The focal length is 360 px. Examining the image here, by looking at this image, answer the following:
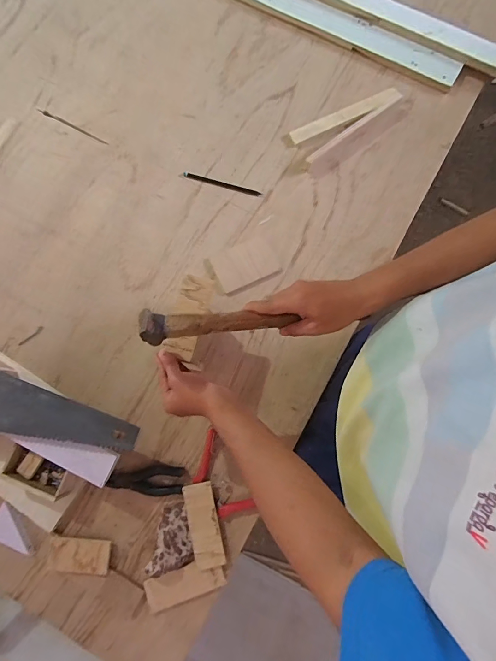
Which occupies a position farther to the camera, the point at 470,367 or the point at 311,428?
the point at 311,428

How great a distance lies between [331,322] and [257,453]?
0.179 metres

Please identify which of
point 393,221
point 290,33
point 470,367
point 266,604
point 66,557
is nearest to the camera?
point 470,367

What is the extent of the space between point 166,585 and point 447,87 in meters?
1.109

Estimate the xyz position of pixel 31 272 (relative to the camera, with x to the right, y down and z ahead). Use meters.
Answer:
(-0.434, -0.116, 0.715)

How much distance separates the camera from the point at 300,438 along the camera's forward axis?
2.071 ft

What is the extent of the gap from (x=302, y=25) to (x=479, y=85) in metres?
0.404

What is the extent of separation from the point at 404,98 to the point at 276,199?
14.23 inches

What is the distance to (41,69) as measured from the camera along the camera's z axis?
2.639ft

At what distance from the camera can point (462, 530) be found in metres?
0.206

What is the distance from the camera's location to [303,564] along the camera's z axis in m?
0.339

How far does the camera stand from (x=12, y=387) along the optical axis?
0.577 meters

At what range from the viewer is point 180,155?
75.5 cm

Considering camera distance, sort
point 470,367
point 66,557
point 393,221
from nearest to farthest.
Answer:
point 470,367 → point 66,557 → point 393,221

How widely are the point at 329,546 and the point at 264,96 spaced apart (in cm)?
83.9

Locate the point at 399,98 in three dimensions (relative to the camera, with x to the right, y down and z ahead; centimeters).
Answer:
(31.8, -48.6, 74.9)

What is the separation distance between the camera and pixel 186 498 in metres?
0.607

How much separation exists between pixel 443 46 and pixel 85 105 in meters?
0.776

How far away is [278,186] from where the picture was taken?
0.718 meters

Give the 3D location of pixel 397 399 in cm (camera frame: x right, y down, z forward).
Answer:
(14.6, 6.8, 34.8)

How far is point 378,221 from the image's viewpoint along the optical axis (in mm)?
727

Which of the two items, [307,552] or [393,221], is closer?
[307,552]

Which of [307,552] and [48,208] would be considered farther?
[48,208]
